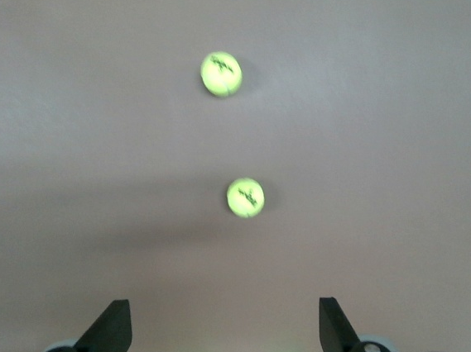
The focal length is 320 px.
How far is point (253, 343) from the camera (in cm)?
70.7
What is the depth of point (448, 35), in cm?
58.6
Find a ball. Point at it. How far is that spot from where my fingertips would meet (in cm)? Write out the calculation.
Where the fingertips would meet: pixel (225, 303), depth ≈ 16.4 cm
Ball: pixel (221, 72), depth ≈ 53.5 cm
Forward = object depth - fingertip depth = 53.5 - 16.4 = 37.1 cm
Right of the fingertips ≈ -3.1 cm
Down from the fingertips ≈ -25.3 cm
Straight-line distance = √(forward² + right² + down²) = √(37.1² + (-3.1)² + (-25.3)²) = 45.0 cm
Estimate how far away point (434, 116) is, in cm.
61.5
